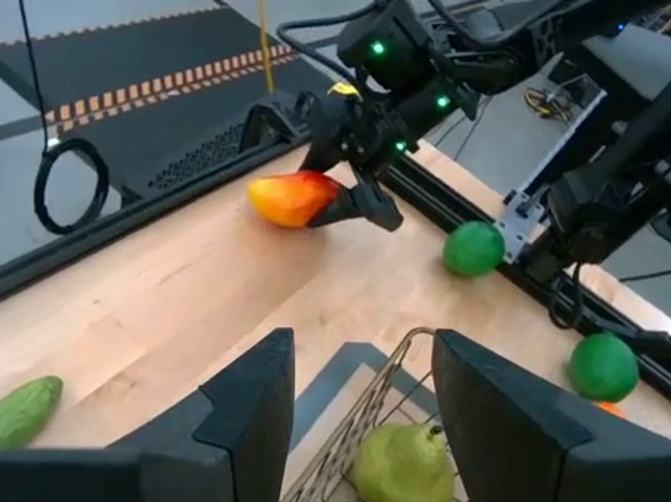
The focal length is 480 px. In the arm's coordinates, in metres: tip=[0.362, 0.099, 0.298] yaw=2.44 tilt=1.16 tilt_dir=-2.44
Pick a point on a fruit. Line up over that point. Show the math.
Fruit: pixel (402, 473)
Going straight down, the gripper lands: below the picture
Offset right in the picture ~ 0.144 m
Offset up in the picture ~ 0.079 m
Picture right, in the arm's axes = (cos(yaw), sin(yaw)) = (cos(2.44), sin(2.44)) = (-0.764, 0.645)
Picture up, in the arm's axes = (-sin(yaw), cos(yaw)) = (-0.645, -0.764)
Move = offset right * picture right + offset up * picture up = 0.144 * (-0.764, 0.645) + 0.079 * (-0.645, -0.764) = (-0.161, 0.033) m
Goal = tip + move = (0.362, 0.099) + (-0.161, 0.033) = (0.201, 0.132) m
Distance to move = sqrt((-0.161)**2 + 0.033**2) = 0.164 m
Lined up already (within 0.02 m)? 0.164 >= 0.02, so no
